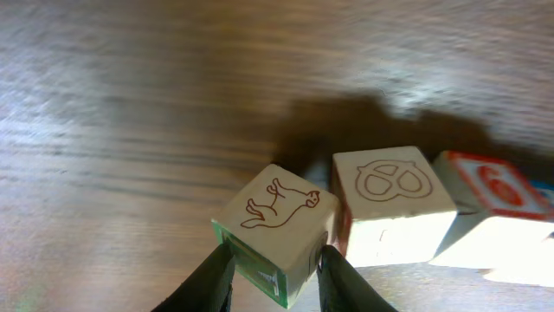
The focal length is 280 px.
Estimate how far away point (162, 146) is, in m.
0.097
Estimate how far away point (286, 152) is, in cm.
10.1
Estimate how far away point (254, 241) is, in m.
0.082
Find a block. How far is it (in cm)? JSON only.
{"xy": [273, 222], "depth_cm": 8.6}
